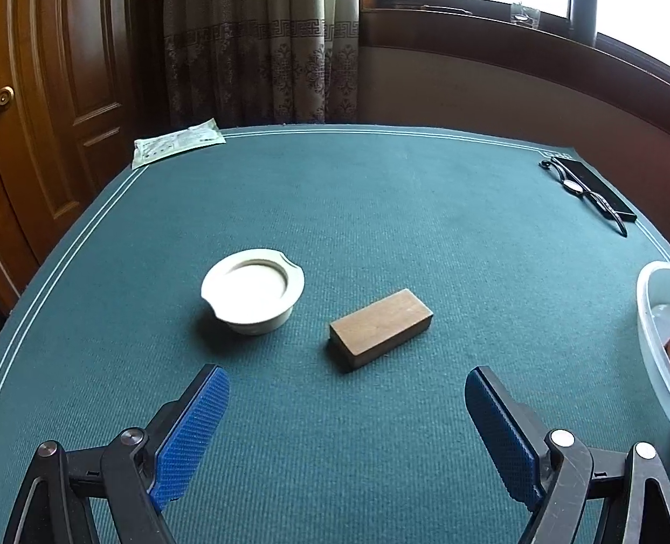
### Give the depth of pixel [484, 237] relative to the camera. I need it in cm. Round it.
28 centimetres

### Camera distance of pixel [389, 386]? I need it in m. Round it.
0.18 metres

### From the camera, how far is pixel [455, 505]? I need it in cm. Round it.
12 centimetres

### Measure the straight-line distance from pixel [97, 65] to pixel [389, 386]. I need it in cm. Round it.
117 centimetres

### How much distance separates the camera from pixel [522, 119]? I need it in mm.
621 millimetres

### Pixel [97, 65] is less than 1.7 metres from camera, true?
yes

